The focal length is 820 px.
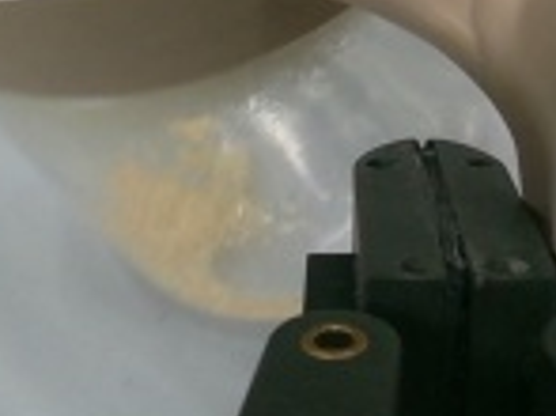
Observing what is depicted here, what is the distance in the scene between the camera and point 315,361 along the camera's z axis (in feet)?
0.232

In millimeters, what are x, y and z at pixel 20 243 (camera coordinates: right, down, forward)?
(-53, 7, 179)

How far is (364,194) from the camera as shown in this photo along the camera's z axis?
0.307ft

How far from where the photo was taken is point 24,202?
183mm

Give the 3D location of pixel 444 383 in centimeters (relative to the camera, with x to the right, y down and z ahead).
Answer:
(1.6, 1.7, 7.9)

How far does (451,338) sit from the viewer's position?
7.9 cm

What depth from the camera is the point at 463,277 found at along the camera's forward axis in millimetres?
79

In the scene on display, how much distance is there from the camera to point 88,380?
0.524 ft

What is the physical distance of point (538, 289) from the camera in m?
0.076

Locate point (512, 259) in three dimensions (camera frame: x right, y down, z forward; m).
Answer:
(0.023, 0.005, 0.079)

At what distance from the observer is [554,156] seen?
0.286 feet

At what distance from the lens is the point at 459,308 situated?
0.257ft
